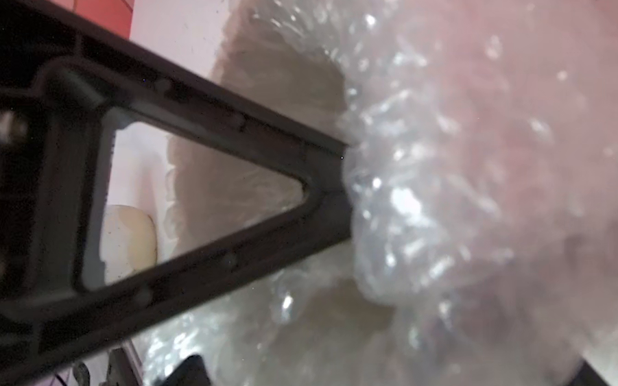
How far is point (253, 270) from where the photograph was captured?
0.335 ft

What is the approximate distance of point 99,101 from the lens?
0.102 metres

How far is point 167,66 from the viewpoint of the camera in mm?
101

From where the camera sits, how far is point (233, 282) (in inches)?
3.97

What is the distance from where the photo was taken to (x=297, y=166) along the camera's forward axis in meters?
0.109

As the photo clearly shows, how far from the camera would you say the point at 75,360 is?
9.2 cm

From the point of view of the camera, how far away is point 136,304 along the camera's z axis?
9.7 cm

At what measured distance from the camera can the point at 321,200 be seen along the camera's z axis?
109 millimetres

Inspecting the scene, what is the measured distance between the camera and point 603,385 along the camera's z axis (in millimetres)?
79
